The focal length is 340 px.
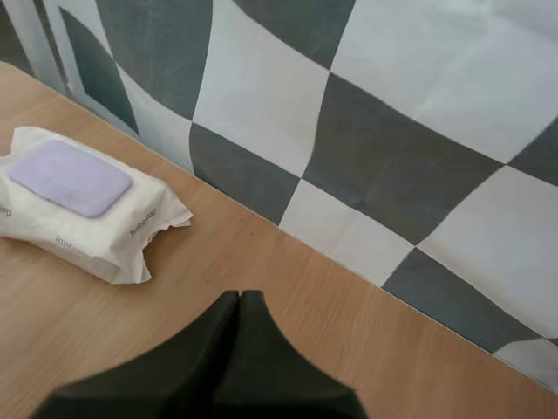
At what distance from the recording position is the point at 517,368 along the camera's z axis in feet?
1.351

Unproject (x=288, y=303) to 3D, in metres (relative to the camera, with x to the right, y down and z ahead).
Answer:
(0.008, 0.107, 0.401)

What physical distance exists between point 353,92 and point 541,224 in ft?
0.617

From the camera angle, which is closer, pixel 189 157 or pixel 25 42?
pixel 189 157

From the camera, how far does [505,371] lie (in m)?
0.406

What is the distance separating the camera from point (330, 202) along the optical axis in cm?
40.6

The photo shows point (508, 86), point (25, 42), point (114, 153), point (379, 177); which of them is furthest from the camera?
point (25, 42)

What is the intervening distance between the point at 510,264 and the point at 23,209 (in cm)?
47.3

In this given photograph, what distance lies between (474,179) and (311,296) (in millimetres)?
223

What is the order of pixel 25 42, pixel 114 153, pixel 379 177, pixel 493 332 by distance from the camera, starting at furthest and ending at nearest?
pixel 25 42 → pixel 114 153 → pixel 493 332 → pixel 379 177

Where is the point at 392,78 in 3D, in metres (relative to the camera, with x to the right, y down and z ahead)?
(0.086, -0.103, 0.259)

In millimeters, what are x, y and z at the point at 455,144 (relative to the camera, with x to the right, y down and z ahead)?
(138, -54, 265)

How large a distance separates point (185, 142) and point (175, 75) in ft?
0.290

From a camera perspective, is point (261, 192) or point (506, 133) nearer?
point (506, 133)

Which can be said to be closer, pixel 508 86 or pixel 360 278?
pixel 508 86

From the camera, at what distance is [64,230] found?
32.7 centimetres

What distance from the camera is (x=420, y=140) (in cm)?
28.1

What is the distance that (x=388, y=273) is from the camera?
1.391ft

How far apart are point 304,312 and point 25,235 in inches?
12.05

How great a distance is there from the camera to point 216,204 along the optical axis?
0.459 meters

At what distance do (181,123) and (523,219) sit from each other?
15.29 inches

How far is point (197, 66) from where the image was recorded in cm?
38.0

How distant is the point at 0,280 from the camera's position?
34.9cm
